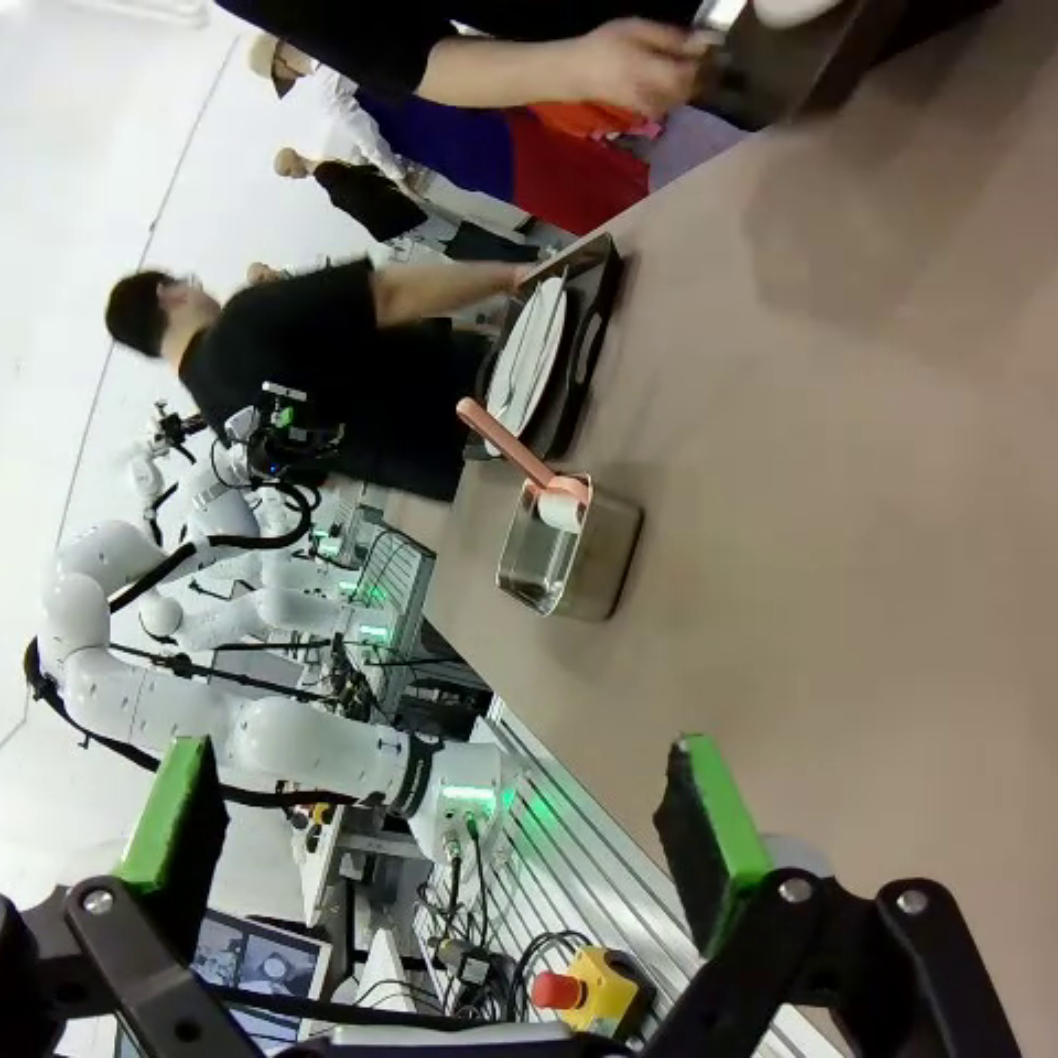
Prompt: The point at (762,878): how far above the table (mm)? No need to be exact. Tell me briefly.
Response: It's 239 mm up.

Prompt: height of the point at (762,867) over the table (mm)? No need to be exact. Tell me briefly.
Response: Its height is 238 mm.

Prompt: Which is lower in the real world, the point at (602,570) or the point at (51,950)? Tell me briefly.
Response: It's the point at (602,570).

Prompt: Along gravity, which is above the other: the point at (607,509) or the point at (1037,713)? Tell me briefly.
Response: The point at (607,509) is higher.

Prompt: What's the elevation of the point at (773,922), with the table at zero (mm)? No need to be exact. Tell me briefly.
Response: Its height is 242 mm.

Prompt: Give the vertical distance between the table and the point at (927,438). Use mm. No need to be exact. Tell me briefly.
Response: It's 0 mm up.

